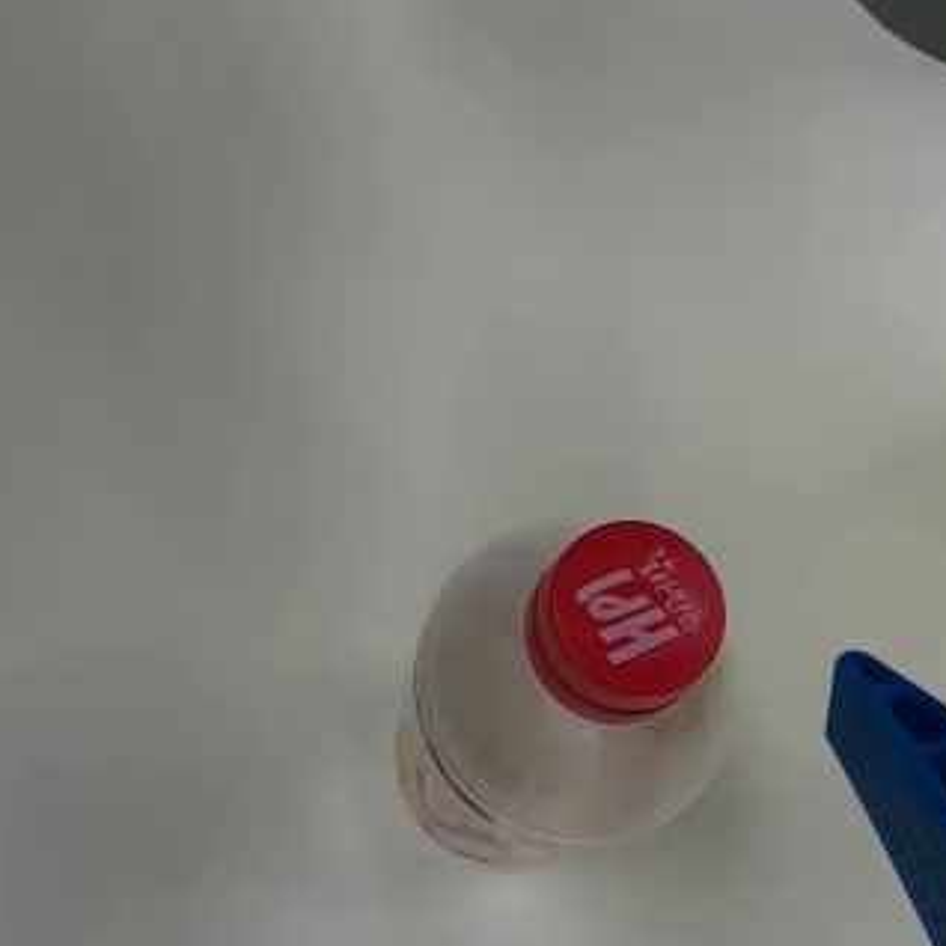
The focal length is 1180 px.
How wide does the red cap at [617, 620] measure? (Unit: inches)
=> 1.3
Quick one: depth of the red cap at [617, 620]? (Unit: inches)
=> 7.6
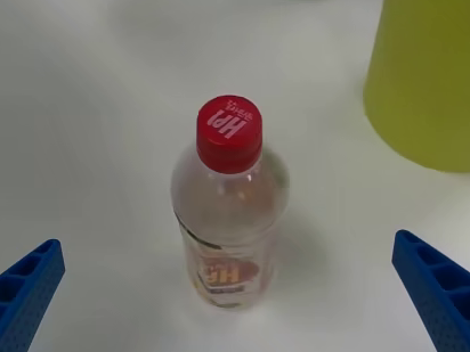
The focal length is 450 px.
Quick one: depth of the red cap at [226, 133]? (Unit: inches)
=> 7.9
